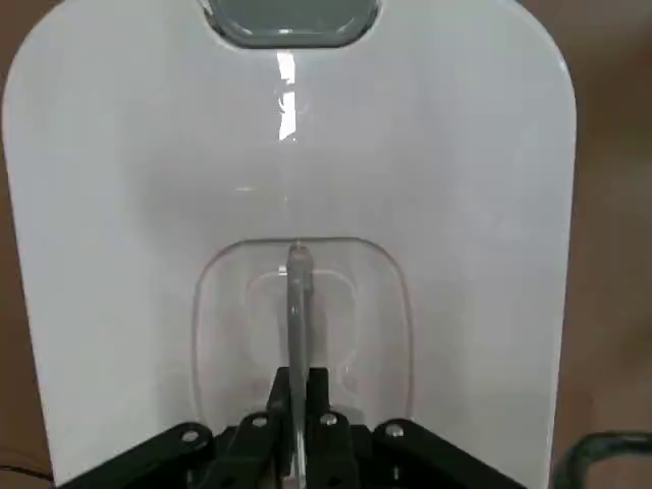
Estimate depth: the surface at (568, 53). Report lengths in cm. Return JSON.

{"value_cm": 16.1}

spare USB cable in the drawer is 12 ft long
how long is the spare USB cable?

The spare USB cable is 12 ft long.

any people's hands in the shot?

No, there are no hands in view.

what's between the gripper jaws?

a thin greyish rod-like piece

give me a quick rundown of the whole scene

A large glossy white board or panel with rounded corners fills most of the view, with a grey rounded section at its top edge. A clear rounded-square piece lies on it, with black gripper parts coming in from the bottom. The surface around it is brown, and a dark cable or hose shows at lower right.

